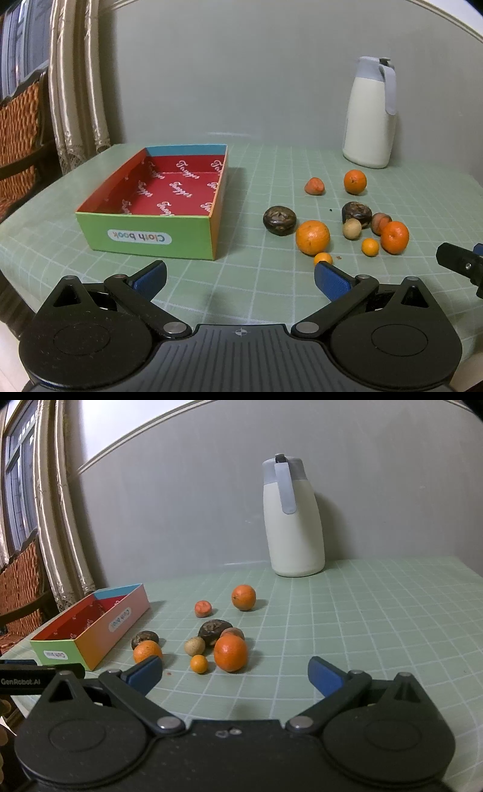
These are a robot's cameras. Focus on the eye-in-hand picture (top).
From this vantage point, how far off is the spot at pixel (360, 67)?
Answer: approximately 39.1cm
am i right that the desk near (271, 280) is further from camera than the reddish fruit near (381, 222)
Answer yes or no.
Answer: no
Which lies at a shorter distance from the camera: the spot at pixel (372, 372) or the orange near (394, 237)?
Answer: the spot at pixel (372, 372)
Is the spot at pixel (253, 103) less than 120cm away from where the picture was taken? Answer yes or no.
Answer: yes
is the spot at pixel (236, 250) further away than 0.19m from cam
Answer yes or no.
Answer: yes
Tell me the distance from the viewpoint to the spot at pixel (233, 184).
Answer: approximately 40.1cm
